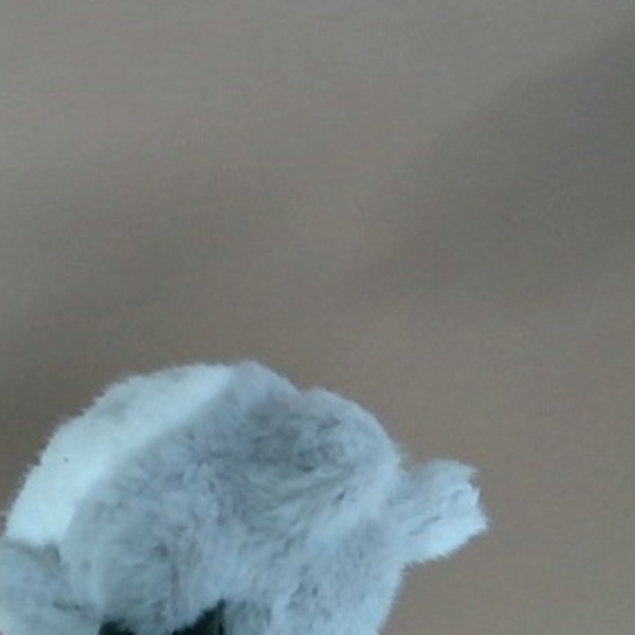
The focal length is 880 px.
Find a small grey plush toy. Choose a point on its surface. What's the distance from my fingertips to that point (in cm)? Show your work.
Where the fingertips would meet: at (161, 631), depth: about 16.4 cm
Small grey plush toy: at (238, 489), depth: about 15.2 cm
Forward = object depth - fingertip depth = 15.2 - 16.4 = -1.2 cm
Right of the fingertips: about 1.4 cm
Down from the fingertips: about -2.9 cm
Straight-line distance = sqrt(forward^2 + right^2 + down^2) = sqrt((-1.2)^2 + 1.4^2 + (-2.9)^2) = 3.4 cm
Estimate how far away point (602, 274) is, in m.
0.367
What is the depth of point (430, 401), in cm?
38.8
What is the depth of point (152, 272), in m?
0.375
